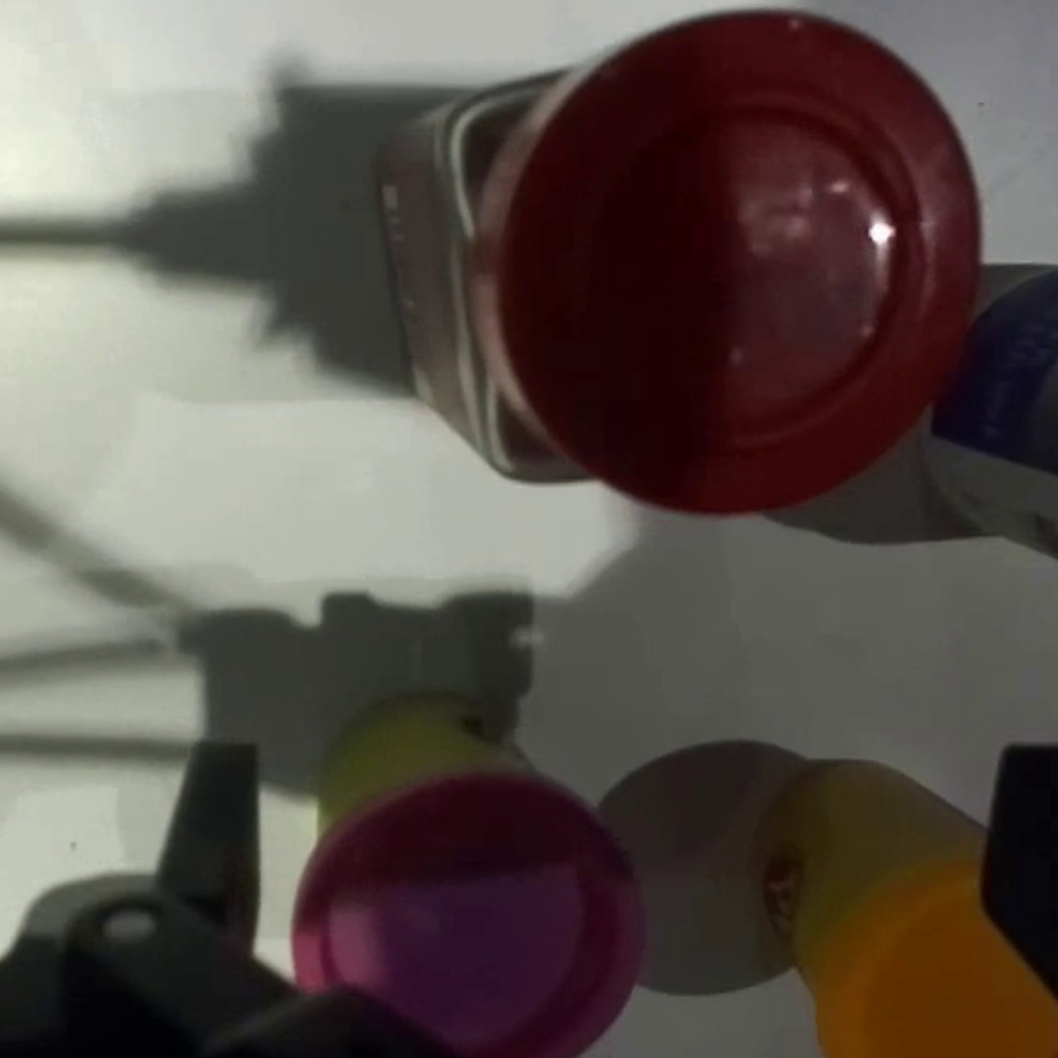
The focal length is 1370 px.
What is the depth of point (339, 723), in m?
0.243
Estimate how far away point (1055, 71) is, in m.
0.220
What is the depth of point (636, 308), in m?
0.119
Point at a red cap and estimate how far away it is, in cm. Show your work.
Location: (725, 252)
Endpoints: (475, 261), (978, 261)
Apparent size = 978 - 475 = 503 px
True size ≈ 4.4 cm
Depth = focal length · true size / apparent size = 1370 · 4.4 / 503 = 12.0 cm
